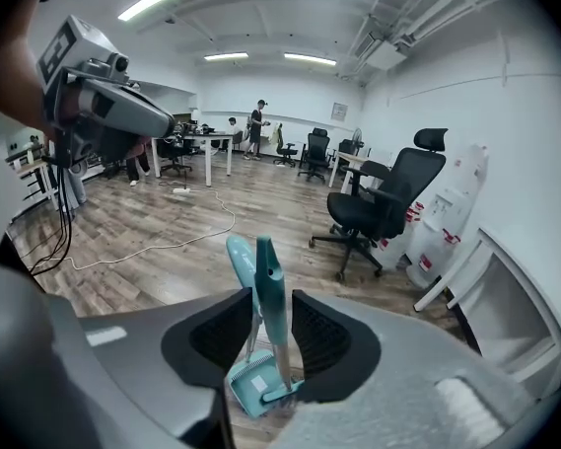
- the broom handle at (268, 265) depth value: 0.10 m
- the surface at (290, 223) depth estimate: 1.57 m
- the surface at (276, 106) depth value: 3.88 m
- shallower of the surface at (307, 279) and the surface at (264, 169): the surface at (307, 279)
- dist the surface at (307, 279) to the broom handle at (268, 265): 0.99 m
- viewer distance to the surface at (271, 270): 0.11 m
